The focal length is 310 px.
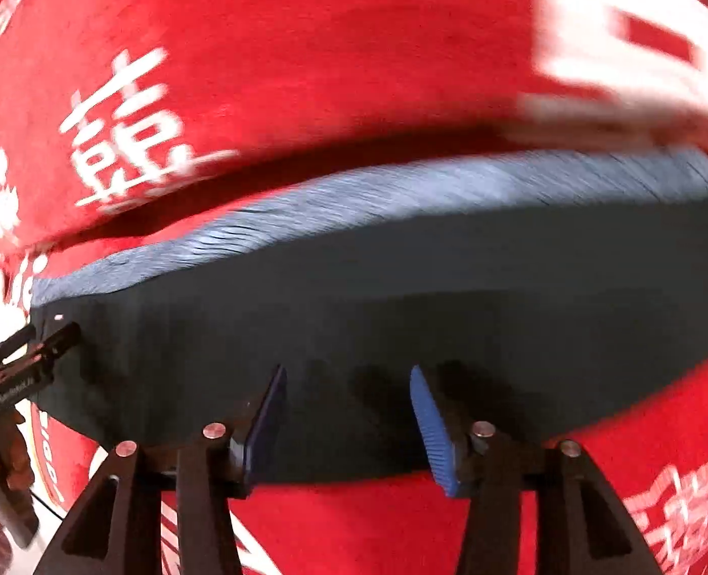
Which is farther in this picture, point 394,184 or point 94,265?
point 94,265

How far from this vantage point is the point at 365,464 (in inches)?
5.78

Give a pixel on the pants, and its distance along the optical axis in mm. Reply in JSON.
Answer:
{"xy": [405, 284], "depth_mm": 164}

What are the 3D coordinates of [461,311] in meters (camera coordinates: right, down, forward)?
(0.056, 0.012, 0.154)

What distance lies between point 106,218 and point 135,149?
0.375 ft

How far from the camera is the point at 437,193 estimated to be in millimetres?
163

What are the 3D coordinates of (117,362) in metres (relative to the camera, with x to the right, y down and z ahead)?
(-0.215, 0.068, 0.217)

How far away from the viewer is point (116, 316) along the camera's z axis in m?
0.23

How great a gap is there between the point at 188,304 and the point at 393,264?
5.85 inches

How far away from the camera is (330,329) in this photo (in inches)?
6.65

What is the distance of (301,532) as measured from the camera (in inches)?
5.70

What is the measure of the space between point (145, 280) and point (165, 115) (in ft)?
0.47

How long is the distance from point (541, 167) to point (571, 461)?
6.34 inches

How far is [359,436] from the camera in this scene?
5.93 inches

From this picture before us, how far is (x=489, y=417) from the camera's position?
0.14 metres

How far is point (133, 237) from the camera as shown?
0.29 metres

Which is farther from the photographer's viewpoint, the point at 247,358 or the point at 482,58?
the point at 247,358

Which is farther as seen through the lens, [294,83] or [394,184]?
[394,184]
